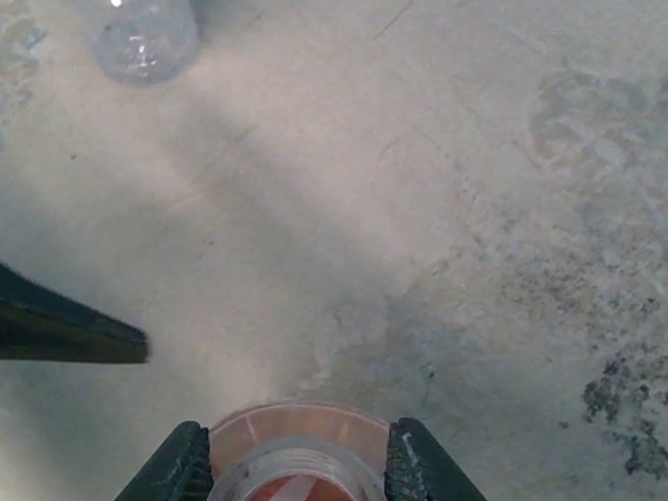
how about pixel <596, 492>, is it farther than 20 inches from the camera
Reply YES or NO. NO.
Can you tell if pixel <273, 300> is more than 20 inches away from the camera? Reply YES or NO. NO.
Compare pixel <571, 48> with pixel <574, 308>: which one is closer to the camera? pixel <574, 308>
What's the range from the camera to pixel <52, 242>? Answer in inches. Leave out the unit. 12.1
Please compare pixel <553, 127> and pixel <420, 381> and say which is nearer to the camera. pixel <420, 381>
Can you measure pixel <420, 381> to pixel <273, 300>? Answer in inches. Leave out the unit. 3.0
